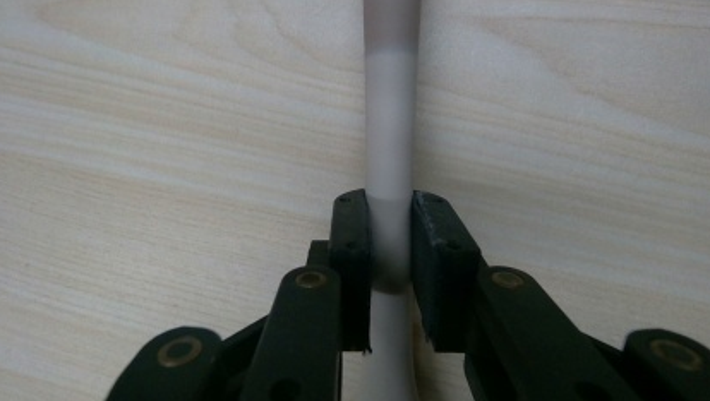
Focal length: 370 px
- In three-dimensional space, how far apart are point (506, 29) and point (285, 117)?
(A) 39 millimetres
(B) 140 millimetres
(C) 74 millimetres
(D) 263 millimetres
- C
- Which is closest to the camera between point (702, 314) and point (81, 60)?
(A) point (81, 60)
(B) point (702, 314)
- B
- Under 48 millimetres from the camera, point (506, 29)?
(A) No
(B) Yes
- A
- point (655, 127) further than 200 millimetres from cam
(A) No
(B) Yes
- A
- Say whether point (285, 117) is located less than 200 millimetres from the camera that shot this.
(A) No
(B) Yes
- B
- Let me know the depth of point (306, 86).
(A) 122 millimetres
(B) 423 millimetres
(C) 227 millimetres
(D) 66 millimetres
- A
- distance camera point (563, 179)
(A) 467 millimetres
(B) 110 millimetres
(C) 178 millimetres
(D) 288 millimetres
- B
